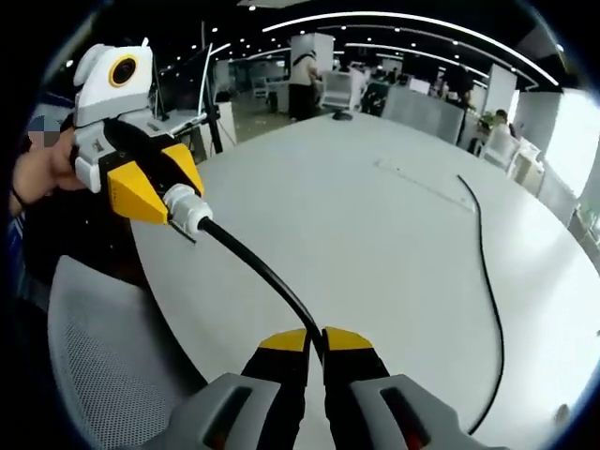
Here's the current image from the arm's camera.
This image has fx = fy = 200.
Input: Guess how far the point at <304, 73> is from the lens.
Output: Approximately 242.5 cm
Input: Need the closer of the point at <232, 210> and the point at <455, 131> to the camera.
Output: The point at <232, 210>
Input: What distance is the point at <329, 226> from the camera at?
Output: Approximately 34.1 cm
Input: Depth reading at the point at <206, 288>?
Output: Approximately 25.7 cm
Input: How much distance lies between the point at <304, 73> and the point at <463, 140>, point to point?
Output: Approximately 267.0 cm
